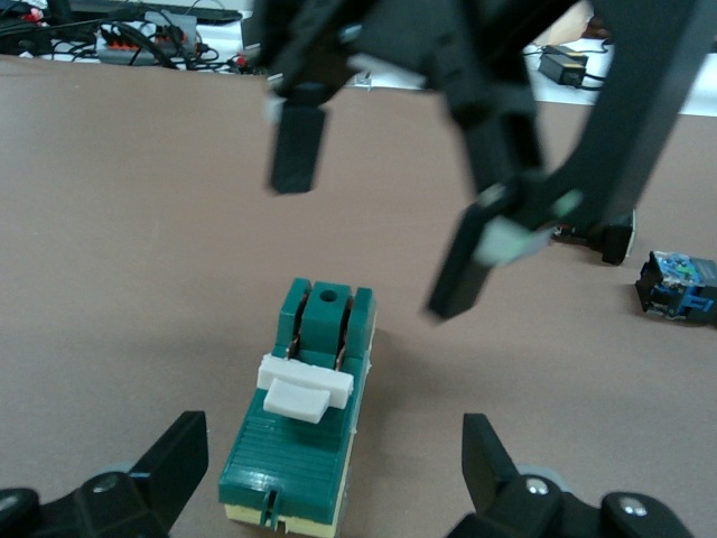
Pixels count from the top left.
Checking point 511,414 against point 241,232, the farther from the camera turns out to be point 241,232.
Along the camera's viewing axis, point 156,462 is 11.6cm out.
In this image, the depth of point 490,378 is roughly 24.1cm.
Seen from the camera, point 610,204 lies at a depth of 10.2cm.
